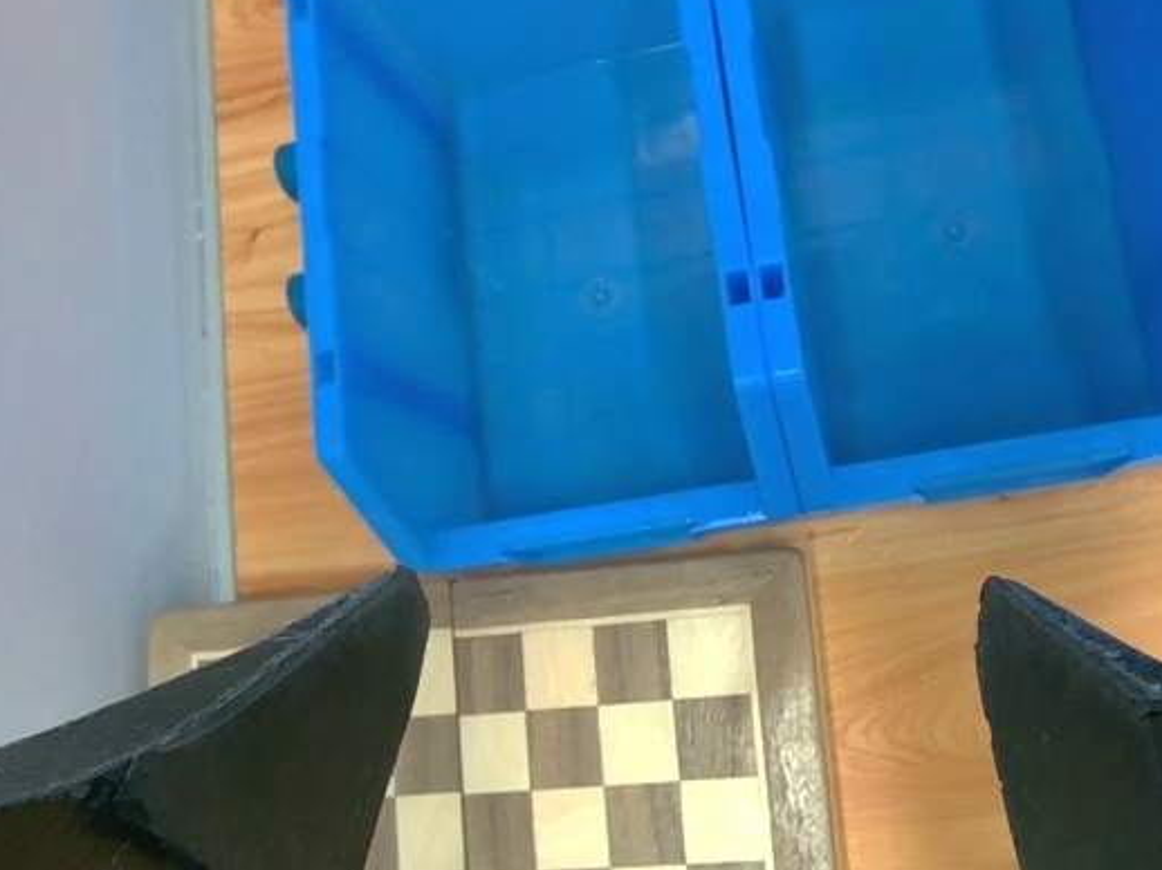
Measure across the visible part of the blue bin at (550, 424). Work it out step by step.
Actual size ≈ 14.8 cm
Opposite edges: (306, 263), (738, 209)
Size in pixels = √((738 - 306)² + (263 - 209)²) = 435 px
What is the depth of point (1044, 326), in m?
0.390
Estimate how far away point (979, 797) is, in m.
0.373
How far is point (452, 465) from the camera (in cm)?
39.5
